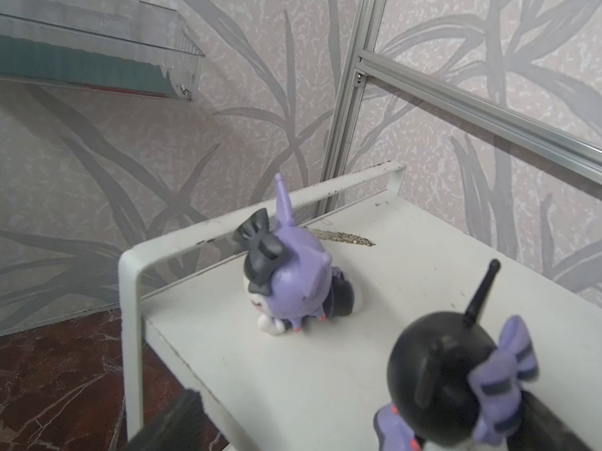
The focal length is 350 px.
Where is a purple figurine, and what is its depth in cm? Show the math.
Pixel: (295, 285)
Opposite edges: (245, 287), (318, 240)
Apparent size = sqrt((318 - 245)^2 + (287 - 240)^2) = 87 px
Physical size: about 2.9 cm
Distance from the camera = focal length * physical size / apparent size = 350 * 2.9 / 87 = 11.7 cm
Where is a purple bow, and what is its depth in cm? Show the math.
Pixel: (511, 363)
Opposite edges: (479, 441), (521, 319)
Apparent size = sqrt((521 - 479)^2 + (441 - 319)^2) = 129 px
Physical size: about 3.1 cm
Distance from the camera = focal length * physical size / apparent size = 350 * 3.1 / 129 = 8.4 cm
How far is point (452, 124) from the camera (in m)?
0.532
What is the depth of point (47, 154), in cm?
45.4
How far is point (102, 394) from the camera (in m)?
0.429
